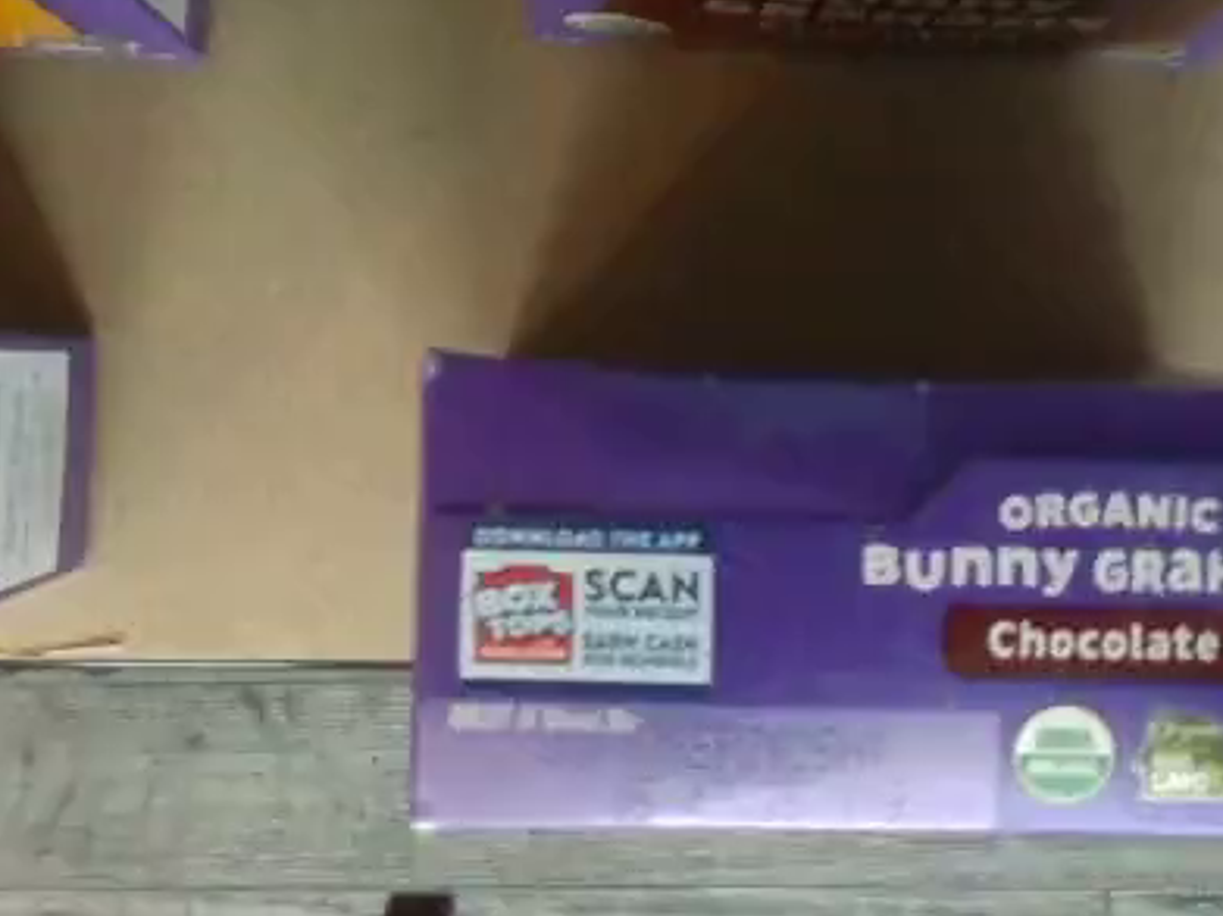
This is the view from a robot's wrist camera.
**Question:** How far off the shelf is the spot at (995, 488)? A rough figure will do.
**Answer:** 21 cm.

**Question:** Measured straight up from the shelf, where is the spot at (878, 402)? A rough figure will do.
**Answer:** 20 cm.

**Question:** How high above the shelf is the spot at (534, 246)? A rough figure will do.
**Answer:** 0 cm.

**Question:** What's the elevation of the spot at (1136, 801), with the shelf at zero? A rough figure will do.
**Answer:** 21 cm.

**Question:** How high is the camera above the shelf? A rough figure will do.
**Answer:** 39 cm.

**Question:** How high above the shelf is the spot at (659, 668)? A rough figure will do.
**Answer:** 20 cm.

